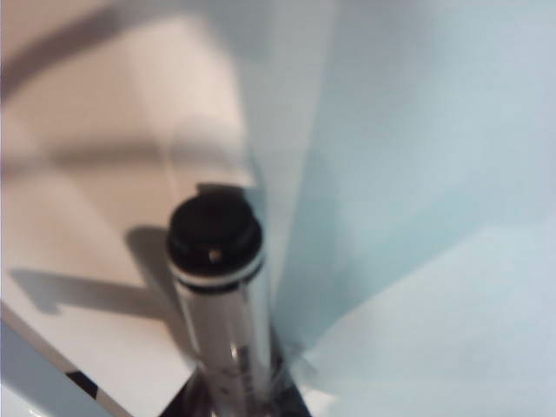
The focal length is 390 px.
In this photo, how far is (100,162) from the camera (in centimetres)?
7.1

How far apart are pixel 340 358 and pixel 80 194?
0.231ft

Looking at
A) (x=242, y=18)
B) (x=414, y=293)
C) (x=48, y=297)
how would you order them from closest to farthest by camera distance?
1. (x=242, y=18)
2. (x=414, y=293)
3. (x=48, y=297)

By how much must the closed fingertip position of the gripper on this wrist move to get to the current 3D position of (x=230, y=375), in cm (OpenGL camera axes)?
(-0.2, 0.3, 1.6)

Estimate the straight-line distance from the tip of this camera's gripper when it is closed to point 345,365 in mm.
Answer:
25

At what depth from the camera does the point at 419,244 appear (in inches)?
2.77

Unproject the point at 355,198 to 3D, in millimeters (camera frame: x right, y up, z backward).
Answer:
(12, 1, -66)

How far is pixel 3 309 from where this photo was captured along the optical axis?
0.11 metres

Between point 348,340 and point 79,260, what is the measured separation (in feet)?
0.21

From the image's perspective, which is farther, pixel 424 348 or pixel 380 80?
pixel 424 348

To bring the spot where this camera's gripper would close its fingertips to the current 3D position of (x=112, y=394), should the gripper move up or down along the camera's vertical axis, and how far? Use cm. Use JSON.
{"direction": "down", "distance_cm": 2.9}

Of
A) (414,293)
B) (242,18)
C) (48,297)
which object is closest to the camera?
(242,18)

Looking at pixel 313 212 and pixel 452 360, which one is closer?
pixel 313 212

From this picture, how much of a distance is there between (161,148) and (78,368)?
0.10 meters

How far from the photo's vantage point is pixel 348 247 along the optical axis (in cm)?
7.4

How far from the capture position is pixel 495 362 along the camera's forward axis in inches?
3.51

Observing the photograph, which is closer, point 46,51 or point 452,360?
point 46,51

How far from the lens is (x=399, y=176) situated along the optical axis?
0.06 metres

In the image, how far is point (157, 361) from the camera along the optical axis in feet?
0.39

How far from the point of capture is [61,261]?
0.09m

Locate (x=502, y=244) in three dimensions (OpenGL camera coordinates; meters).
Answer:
(0.037, -0.006, -0.067)

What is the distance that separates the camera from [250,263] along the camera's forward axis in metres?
0.06

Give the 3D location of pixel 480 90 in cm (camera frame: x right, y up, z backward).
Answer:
(2.6, 1.5, -5.2)

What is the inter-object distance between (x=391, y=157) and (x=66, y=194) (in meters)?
0.06

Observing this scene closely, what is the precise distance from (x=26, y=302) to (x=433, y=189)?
0.11m

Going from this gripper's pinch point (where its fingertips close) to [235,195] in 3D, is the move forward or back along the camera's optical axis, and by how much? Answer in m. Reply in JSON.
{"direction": "back", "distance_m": 0.026}

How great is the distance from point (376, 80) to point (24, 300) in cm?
10.7
